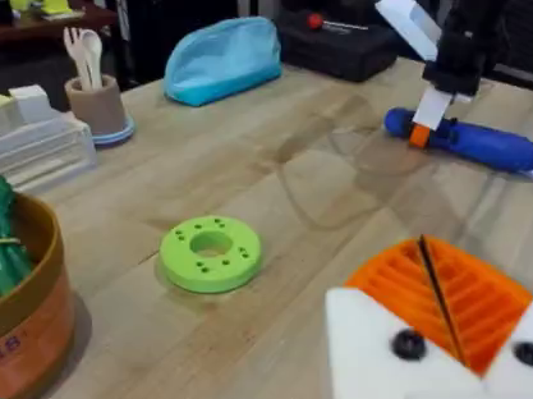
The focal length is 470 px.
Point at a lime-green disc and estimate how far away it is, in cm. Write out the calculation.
Pixel: (211, 246)
Endpoints: (160, 254), (261, 254)
Apparent span = 261 - 160 = 101 px
True span ≈ 8.6 cm
Distance = focal length × true span / apparent span = 470 × 8.6 / 101 = 40.0 cm
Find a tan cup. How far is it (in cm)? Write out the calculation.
Pixel: (97, 108)
Endpoints: (73, 111), (120, 98)
Apparent span = √((120 - 73)² + (111 - 98)²) = 49 px
True span ≈ 5.5 cm
Distance = focal length × true span / apparent span = 470 × 5.5 / 49 = 52.8 cm
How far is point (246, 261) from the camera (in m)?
0.40
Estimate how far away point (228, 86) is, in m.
0.71
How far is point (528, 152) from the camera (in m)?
0.58
